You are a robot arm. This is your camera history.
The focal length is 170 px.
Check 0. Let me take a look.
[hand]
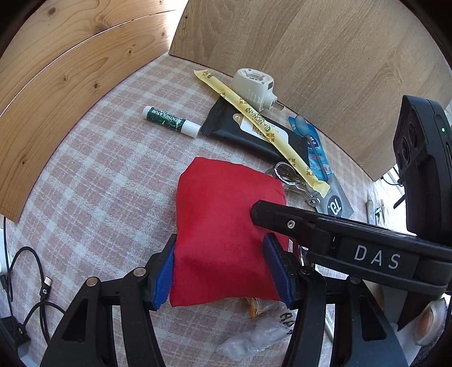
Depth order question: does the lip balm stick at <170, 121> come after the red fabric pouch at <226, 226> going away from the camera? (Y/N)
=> Y
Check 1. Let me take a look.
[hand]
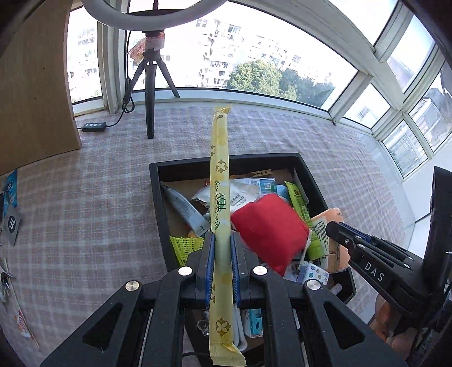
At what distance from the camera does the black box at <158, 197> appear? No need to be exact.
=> 23 centimetres
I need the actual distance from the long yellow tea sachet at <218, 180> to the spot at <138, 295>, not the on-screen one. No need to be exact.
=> 10 centimetres
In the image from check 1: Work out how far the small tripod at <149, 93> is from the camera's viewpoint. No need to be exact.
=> 27 centimetres
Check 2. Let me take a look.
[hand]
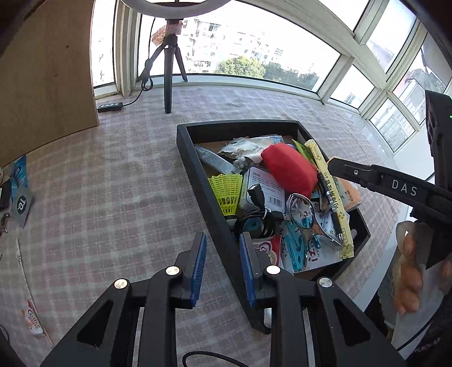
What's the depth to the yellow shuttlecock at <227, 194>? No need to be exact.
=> 24 centimetres
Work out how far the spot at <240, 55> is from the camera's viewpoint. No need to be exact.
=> 44 centimetres
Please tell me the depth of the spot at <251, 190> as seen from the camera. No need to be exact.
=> 21 centimetres
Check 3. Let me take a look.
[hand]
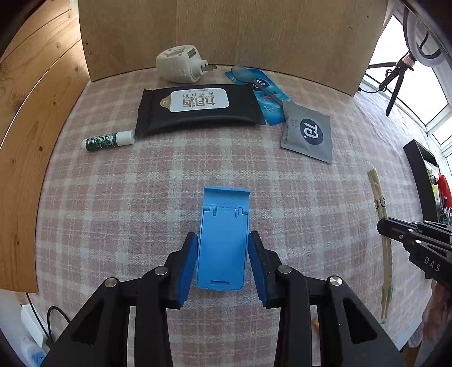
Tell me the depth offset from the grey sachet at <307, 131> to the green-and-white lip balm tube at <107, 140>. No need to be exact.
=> -4 centimetres
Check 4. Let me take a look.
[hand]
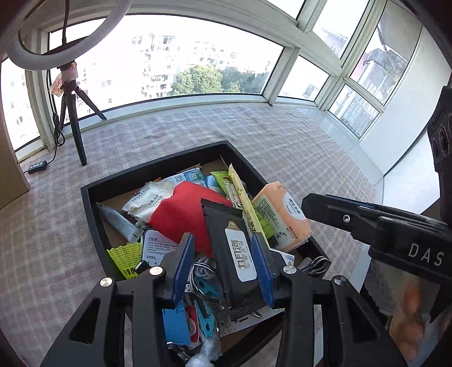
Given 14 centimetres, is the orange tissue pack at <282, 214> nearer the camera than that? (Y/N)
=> N
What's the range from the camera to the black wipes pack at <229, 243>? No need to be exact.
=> 18 centimetres
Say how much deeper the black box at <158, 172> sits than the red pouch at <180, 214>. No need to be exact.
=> 10 centimetres
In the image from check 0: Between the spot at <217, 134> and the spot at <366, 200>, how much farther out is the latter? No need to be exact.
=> 8 centimetres
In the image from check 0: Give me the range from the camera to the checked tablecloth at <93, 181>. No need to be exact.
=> 13 centimetres
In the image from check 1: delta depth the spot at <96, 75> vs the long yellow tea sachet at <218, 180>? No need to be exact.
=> 14 centimetres
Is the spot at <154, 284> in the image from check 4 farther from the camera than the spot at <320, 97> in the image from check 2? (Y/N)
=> N
